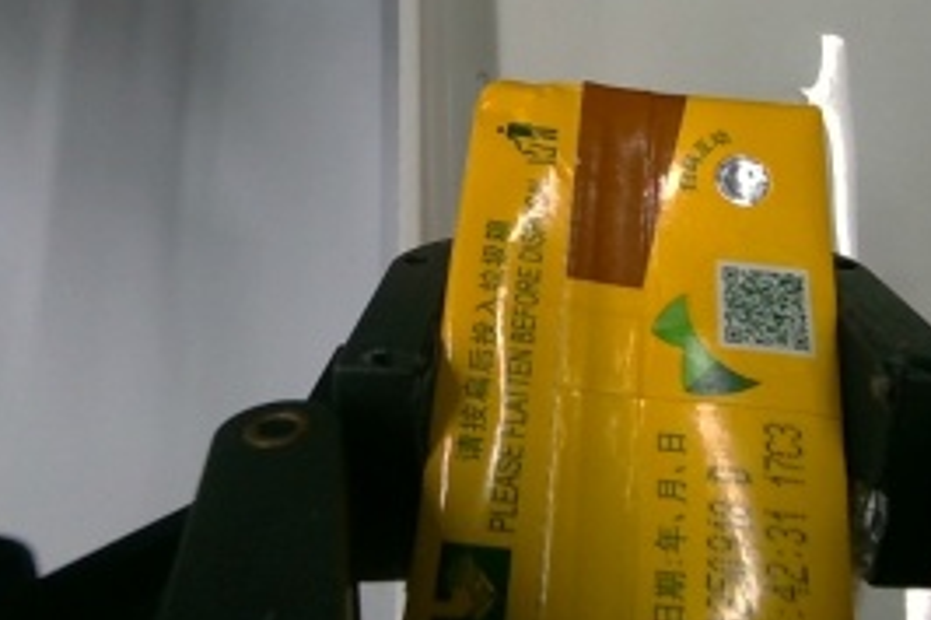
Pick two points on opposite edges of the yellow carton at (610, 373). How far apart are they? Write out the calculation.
Real size ≈ 3.9 cm
Edges: (442, 373), (834, 373)
Size in the image = 834 - 442 = 392 px
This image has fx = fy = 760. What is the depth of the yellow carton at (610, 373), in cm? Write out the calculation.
Distance from the camera = focal length · real size / size in the image = 760 · 3.9 / 392 = 7.6 cm
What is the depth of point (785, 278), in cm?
7.9
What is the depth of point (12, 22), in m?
0.249
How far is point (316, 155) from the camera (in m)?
0.228
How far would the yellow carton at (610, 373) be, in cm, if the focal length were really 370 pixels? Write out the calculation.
Distance from the camera = focal length · real size / size in the image = 370 · 3.9 / 392 = 3.7 cm
